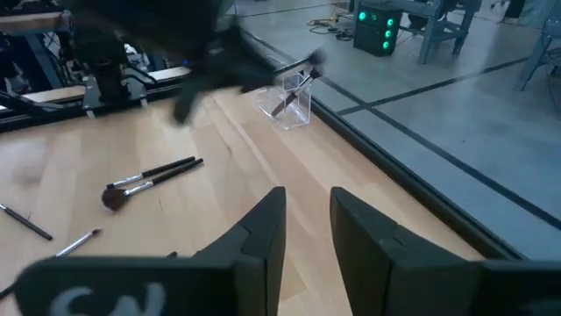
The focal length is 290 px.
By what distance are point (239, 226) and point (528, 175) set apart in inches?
85.01

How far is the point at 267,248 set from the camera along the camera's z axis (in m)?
0.066

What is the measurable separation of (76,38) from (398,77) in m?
2.867

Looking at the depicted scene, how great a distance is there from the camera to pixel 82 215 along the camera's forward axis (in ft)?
1.247

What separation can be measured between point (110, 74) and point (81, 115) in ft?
0.362

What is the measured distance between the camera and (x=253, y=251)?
0.062 metres

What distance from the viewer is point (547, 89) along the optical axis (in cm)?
252.5

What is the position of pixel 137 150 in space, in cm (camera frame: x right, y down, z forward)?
(-25.1, -1.2, 49.6)

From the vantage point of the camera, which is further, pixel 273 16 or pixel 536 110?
pixel 273 16

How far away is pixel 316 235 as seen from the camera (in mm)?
345

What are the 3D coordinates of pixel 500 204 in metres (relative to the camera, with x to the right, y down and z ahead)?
(1.154, 0.252, 1.494)

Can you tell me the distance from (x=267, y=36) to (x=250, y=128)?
3.941 meters

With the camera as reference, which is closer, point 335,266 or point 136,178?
point 335,266

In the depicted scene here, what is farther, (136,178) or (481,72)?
(481,72)

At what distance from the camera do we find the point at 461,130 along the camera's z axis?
206.4 cm

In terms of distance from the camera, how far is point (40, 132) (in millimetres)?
552

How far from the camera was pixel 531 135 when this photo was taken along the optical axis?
1981 millimetres

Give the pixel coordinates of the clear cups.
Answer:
[294,104]
